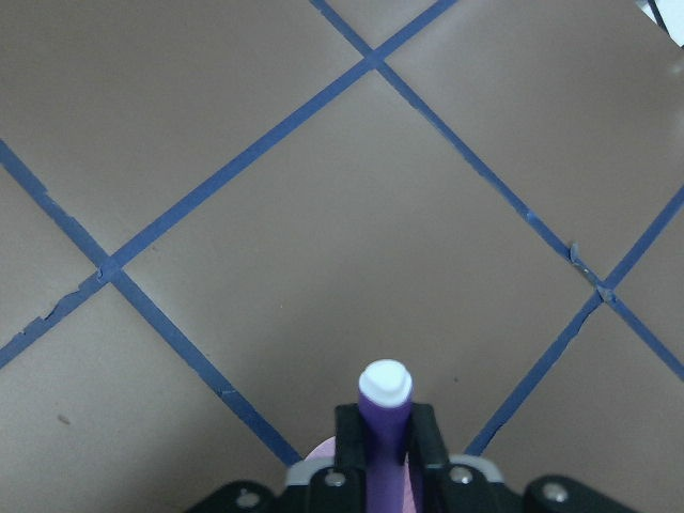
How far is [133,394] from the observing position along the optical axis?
0.29 m

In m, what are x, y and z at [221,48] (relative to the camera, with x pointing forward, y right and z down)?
(0.351, -0.087, -0.149)

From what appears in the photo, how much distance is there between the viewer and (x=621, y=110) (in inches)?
16.08

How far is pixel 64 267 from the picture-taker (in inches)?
11.71

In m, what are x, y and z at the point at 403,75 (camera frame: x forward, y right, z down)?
(0.375, 0.044, -0.139)

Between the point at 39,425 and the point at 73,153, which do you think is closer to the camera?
the point at 39,425

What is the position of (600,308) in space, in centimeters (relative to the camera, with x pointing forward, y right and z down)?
(36.2, 18.6, 3.6)

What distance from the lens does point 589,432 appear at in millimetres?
338

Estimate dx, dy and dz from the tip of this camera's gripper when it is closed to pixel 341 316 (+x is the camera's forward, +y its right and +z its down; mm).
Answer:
(163, -15, -19)

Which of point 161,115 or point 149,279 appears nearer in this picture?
point 149,279

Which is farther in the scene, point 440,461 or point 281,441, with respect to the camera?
point 281,441

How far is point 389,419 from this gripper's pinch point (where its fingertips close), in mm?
23

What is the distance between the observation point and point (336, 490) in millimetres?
110

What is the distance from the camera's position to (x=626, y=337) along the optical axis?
0.36m

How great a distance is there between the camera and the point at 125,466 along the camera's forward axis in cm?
27.9

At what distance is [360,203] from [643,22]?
1.048ft

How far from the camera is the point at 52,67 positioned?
1.063ft

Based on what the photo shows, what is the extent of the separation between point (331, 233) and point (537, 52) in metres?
0.23

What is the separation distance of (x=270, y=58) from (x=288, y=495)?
0.32 metres

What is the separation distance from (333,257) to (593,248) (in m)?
0.20

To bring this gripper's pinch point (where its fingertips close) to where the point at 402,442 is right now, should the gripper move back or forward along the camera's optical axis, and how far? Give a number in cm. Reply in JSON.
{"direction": "back", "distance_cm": 2.2}

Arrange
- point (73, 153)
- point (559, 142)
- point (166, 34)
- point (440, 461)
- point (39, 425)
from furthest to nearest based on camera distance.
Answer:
point (559, 142) → point (166, 34) → point (73, 153) → point (39, 425) → point (440, 461)

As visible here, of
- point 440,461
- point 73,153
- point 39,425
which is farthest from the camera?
point 73,153

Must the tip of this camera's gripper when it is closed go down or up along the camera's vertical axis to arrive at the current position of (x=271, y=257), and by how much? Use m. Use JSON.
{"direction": "up", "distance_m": 0.058}

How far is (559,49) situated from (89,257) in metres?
0.39

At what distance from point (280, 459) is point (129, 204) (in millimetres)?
183

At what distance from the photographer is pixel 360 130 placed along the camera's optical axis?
35.7cm
